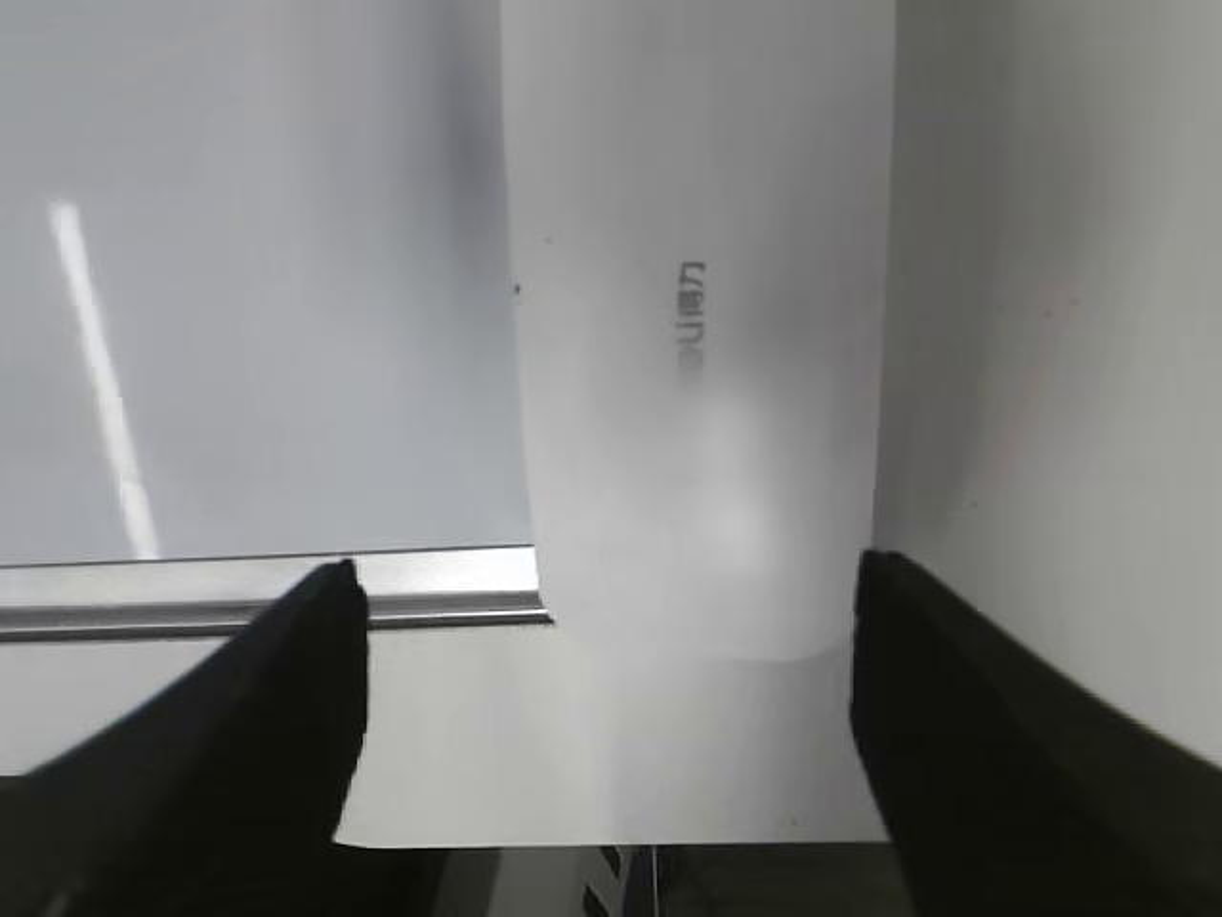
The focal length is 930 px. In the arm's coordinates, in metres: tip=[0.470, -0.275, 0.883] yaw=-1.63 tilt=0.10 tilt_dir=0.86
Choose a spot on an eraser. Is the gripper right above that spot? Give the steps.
Eraser: pixel (697, 344)
Going straight down, the gripper lands at: (622, 474)
Offset right in the picture ~ 0.013 m
Offset up in the picture ~ 0.024 m
Picture right, in the arm's axes = (cos(yaw), sin(yaw)) = (cos(-1.63), sin(-1.63)) = (-0.059, -0.998)
Picture up, in the arm's axes = (-sin(yaw), cos(yaw)) = (0.998, -0.059)
Move = offset right * picture right + offset up * picture up = 0.013 * (-0.059, -0.998) + 0.024 * (0.998, -0.059) = (0.023, -0.014) m
New position = tip + move = (0.470, -0.275) + (0.023, -0.014) = (0.493, -0.289) m
Length of the move = sqrt(0.023**2 + (-0.014)**2) = 0.027 m
Lined up (within 0.02 m)? 0.027 >= 0.02, so no
